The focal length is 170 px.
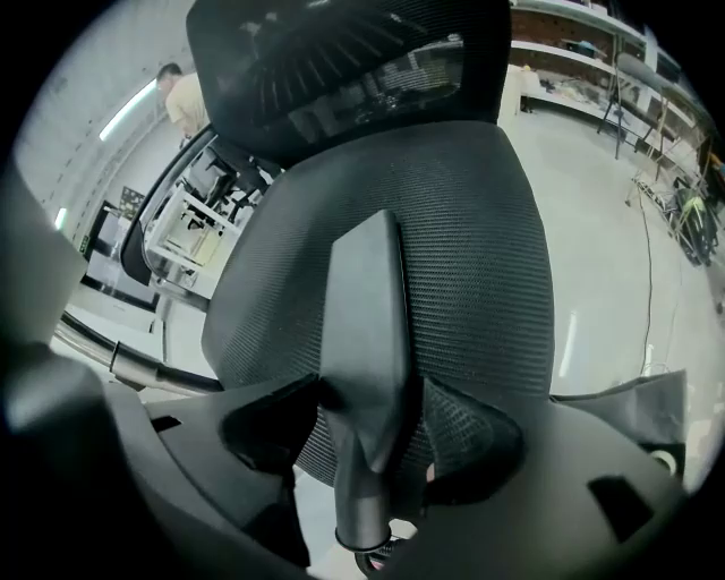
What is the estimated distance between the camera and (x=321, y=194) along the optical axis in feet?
0.71

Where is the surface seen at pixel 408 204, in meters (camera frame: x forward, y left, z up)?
(0.148, -0.039, 0.084)

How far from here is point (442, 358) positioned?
3.92 inches

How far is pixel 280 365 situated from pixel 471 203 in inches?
9.13

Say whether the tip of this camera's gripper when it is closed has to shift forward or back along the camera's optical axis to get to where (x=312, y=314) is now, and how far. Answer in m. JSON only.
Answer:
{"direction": "forward", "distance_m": 0.049}

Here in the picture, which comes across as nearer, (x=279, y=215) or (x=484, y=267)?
(x=484, y=267)

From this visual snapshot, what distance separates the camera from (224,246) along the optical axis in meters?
1.80

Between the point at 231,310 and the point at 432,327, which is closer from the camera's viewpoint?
the point at 432,327

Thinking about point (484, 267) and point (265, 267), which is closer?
point (484, 267)

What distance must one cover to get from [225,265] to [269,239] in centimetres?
15.1

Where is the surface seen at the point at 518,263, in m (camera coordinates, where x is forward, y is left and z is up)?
(0.095, -0.105, 0.021)

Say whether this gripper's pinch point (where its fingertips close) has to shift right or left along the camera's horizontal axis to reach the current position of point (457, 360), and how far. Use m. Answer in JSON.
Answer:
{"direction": "right", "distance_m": 0.063}

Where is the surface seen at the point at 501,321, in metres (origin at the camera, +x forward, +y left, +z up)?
(0.091, -0.085, -0.017)

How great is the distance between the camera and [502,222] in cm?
10.7

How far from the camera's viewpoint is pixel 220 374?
196mm

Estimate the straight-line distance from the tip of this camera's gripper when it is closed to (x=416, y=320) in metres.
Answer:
0.06

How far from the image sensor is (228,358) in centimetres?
19.7

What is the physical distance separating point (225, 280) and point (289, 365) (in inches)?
9.67

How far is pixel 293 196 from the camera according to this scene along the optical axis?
10.01 inches

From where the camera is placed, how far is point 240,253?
27.7 centimetres

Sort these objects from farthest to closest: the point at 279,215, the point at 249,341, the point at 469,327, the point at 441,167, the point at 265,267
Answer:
1. the point at 279,215
2. the point at 265,267
3. the point at 249,341
4. the point at 441,167
5. the point at 469,327

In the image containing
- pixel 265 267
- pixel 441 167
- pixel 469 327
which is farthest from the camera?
pixel 265 267

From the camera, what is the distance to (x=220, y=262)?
169.7 centimetres

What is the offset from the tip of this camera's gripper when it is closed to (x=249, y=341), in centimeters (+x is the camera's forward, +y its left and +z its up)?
(7.8, 13.7, -0.6)

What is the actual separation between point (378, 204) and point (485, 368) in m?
0.17

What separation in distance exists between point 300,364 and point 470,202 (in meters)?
0.21

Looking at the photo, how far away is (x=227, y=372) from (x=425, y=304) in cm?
26.8
